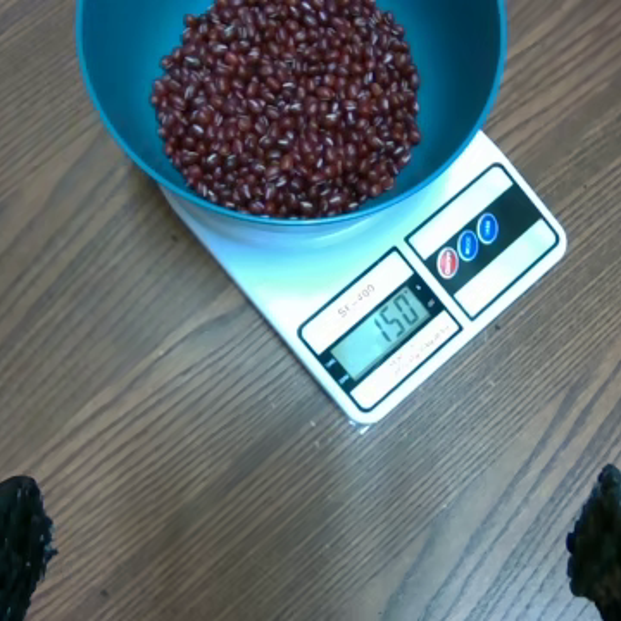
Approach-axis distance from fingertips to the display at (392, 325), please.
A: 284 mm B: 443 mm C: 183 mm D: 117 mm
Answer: C
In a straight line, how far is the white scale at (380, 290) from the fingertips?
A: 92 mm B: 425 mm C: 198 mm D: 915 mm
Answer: C
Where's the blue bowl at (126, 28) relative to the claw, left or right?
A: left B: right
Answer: A
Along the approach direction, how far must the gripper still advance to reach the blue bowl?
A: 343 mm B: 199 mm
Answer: B
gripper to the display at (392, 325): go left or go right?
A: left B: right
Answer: B
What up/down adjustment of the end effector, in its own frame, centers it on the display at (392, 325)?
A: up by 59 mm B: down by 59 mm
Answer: B
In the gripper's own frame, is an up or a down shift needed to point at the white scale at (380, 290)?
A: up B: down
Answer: B
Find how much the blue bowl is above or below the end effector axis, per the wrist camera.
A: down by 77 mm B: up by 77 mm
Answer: B
